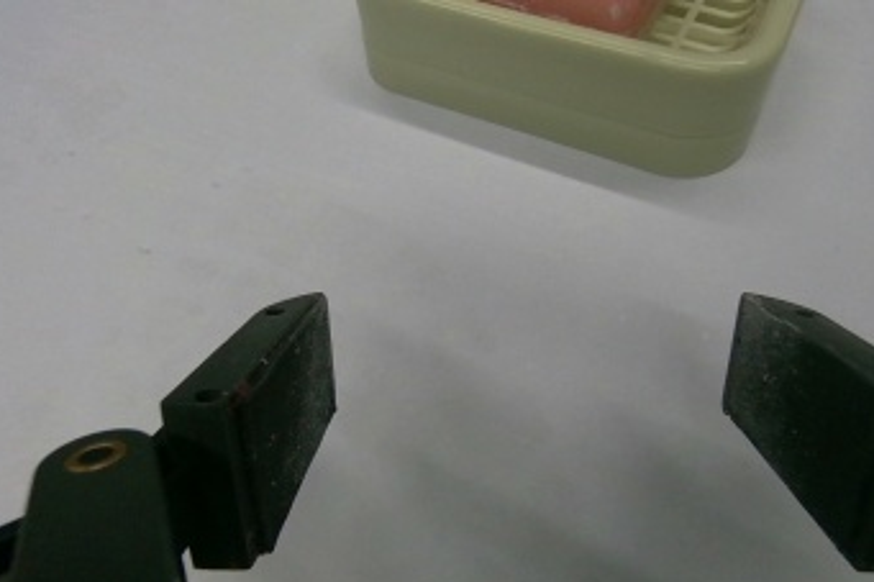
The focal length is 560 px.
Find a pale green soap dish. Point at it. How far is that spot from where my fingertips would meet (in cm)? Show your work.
Where the fingertips would meet: at (527, 339), depth ≈ 11.2 cm
Pale green soap dish: at (649, 101), depth ≈ 13.8 cm
Ahead = object depth − fingertip depth = 13.8 − 11.2 = 2.6 cm
Right of the fingertips ≈ 3.2 cm
Down from the fingertips ≈ -5.8 cm
Total distance = √(ahead² + right² + down²) = √(2.6² + 3.2² + (-5.8)²) = 7.1 cm
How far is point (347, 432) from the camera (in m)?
0.123
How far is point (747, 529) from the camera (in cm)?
10.8
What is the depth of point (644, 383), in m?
0.124
